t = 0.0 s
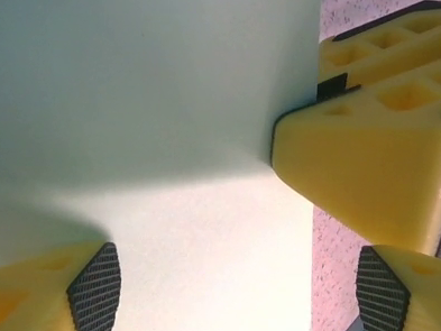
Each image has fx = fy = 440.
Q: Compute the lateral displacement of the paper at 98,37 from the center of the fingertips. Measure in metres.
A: 0.026m left.
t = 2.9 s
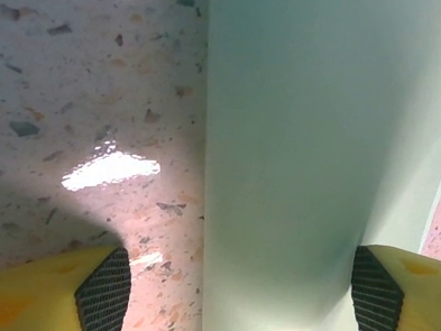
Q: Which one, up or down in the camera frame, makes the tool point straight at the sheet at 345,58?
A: Up.
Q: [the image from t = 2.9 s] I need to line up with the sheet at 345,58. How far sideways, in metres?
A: 0.022m right.
